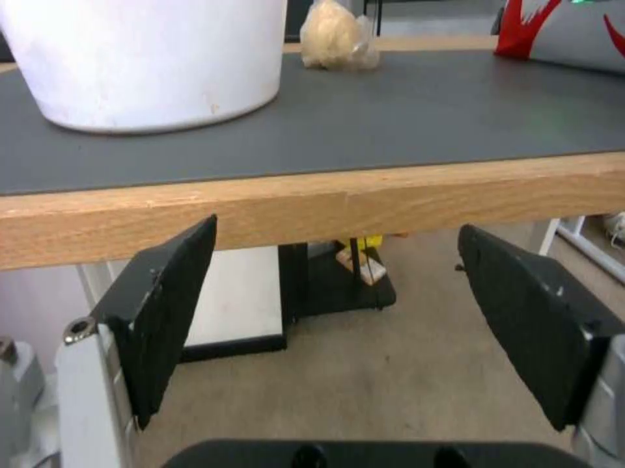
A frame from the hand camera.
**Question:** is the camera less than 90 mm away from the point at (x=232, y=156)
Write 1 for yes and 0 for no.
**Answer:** 0

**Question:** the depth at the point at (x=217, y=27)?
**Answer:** 21.0 cm or so.

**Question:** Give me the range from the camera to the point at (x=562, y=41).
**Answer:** I'd estimate 40.6 cm.

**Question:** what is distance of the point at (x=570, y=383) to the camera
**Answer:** Around 7.6 cm.

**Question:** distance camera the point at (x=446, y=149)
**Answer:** The depth is 21.5 cm.

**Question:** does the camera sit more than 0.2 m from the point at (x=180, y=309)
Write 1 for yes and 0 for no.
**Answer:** 0

